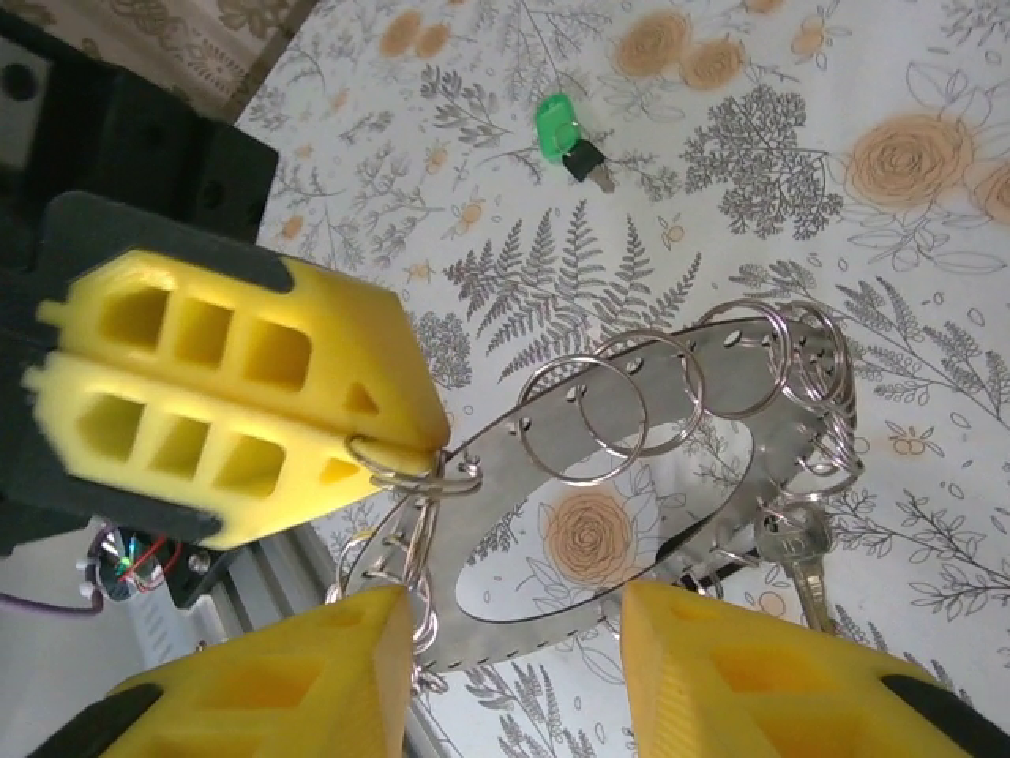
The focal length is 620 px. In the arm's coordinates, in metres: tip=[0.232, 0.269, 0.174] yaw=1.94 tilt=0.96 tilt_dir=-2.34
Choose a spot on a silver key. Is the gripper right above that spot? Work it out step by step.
Silver key: at (805, 577)
Where the gripper would land: (745, 624)
Gap right in the picture ≈ 0.024 m
Gap up in the picture ≈ 0.014 m
Picture right, in the arm's axes = (cos(yaw), sin(yaw)) = (cos(1.94), sin(1.94)) = (-0.361, 0.933)
Picture up, in the arm's axes = (-sin(yaw), cos(yaw)) = (-0.933, -0.361)
Move = gap right × picture right + gap up × picture up = 0.024 × (-0.361, 0.933) + 0.014 × (-0.933, -0.361) = (-0.022, 0.017) m
Goal = tip + move = (0.232, 0.269) + (-0.022, 0.017) = (0.210, 0.286) m
Distance to move = √((-0.022)² + 0.017²) = 0.028 m
Lined up (within 0.02 m)? 0.028 ≥ 0.02, so no
